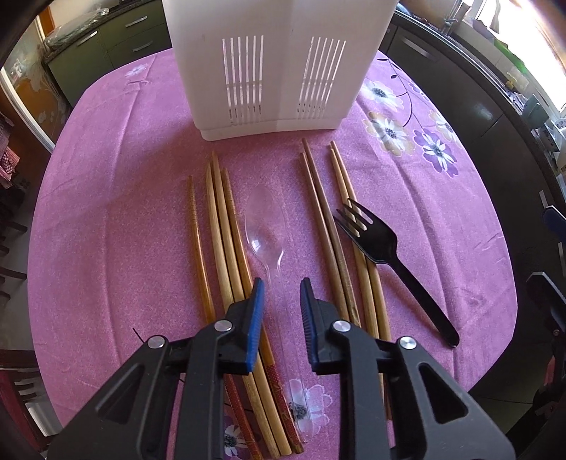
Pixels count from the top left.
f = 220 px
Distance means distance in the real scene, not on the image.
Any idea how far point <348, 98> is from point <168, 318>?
215 mm
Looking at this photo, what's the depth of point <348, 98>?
149 mm
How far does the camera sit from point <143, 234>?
142 mm
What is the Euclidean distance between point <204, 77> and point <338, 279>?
161 mm
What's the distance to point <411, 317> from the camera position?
138 mm
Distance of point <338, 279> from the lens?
142 mm
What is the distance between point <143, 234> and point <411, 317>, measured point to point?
216 mm
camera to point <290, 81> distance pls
126 mm
